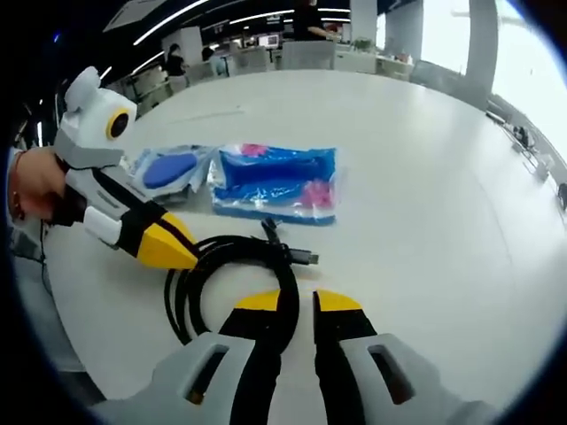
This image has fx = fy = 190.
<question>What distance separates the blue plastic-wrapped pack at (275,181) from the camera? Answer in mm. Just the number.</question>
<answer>189</answer>
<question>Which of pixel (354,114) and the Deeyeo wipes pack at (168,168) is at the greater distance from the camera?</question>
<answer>pixel (354,114)</answer>
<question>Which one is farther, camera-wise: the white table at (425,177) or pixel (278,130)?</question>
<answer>pixel (278,130)</answer>
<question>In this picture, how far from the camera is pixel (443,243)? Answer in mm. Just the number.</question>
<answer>140</answer>
